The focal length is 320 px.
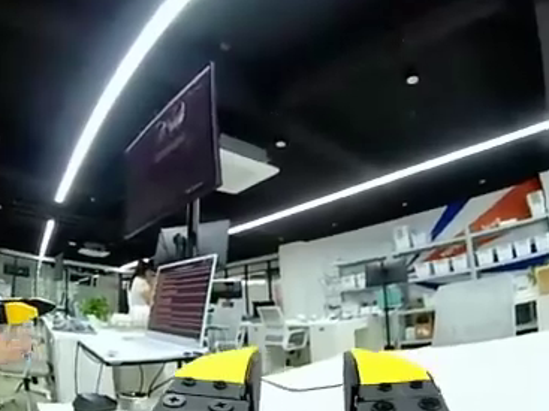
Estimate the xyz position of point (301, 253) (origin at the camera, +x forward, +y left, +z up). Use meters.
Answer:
(5.900, -0.504, -0.908)

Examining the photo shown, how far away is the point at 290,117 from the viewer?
3.17 metres

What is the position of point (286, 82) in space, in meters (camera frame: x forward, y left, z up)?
(2.701, -0.094, 1.113)

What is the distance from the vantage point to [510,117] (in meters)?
2.92

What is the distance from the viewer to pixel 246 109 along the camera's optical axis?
304.0cm

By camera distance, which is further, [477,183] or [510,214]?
[477,183]

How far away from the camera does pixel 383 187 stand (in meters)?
4.73

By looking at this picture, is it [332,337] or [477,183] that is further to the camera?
[477,183]

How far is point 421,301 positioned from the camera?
195.57 inches

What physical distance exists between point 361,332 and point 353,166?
224.3cm

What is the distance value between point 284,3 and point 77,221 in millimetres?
5565

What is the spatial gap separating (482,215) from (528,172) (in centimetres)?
117.8

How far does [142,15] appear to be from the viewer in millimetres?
1888

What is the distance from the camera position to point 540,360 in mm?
450

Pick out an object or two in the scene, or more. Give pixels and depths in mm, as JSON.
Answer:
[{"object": "wall screen", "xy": [172, 150], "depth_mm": 857}]

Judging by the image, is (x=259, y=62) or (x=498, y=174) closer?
(x=259, y=62)

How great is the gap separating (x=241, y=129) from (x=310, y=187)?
1.75 metres

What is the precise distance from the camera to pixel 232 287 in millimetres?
5161
